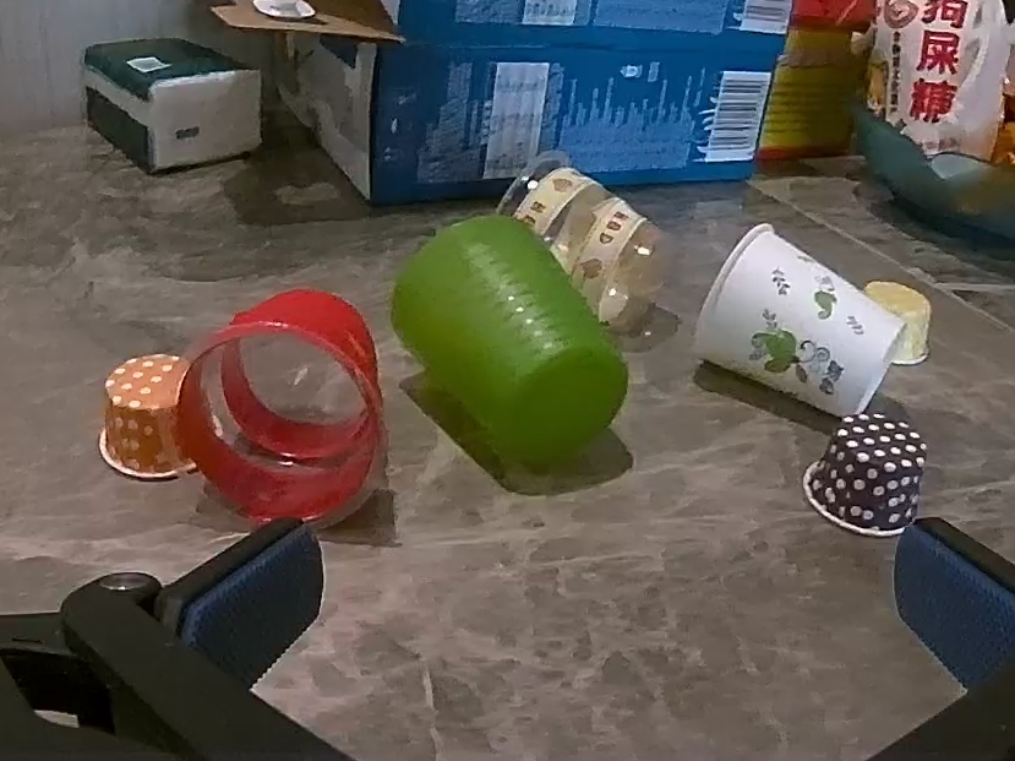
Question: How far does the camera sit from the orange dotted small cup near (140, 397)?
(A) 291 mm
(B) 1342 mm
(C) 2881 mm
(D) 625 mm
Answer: A

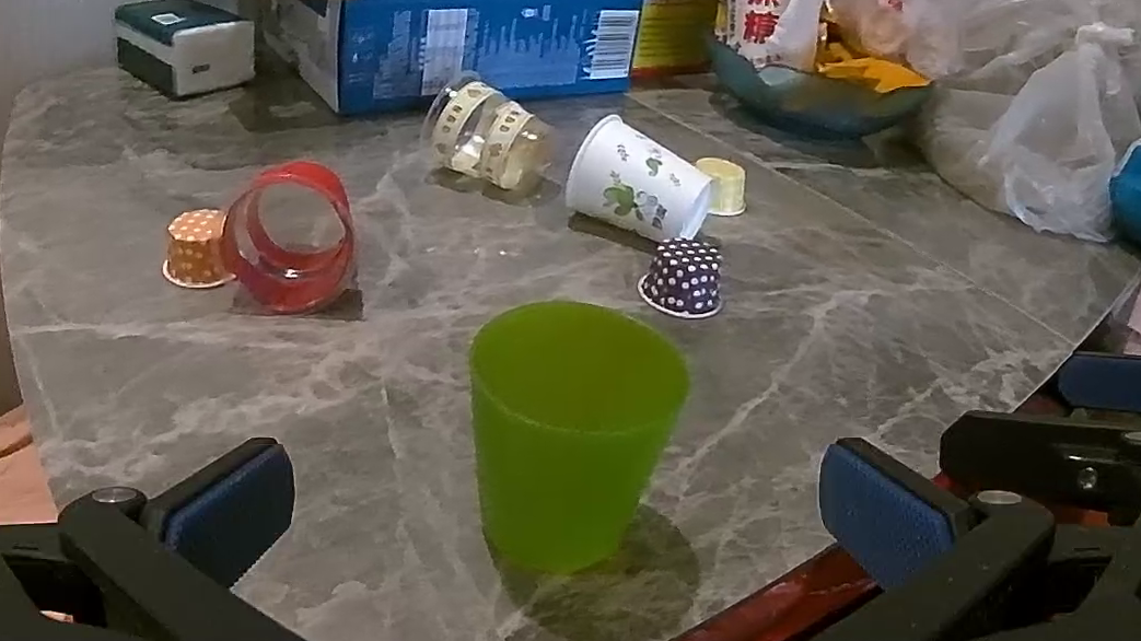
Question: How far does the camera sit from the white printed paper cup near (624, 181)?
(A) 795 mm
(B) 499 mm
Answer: B

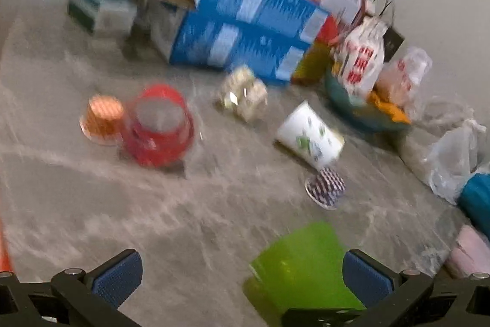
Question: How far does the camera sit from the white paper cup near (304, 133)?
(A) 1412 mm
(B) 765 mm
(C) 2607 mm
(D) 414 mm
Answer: D

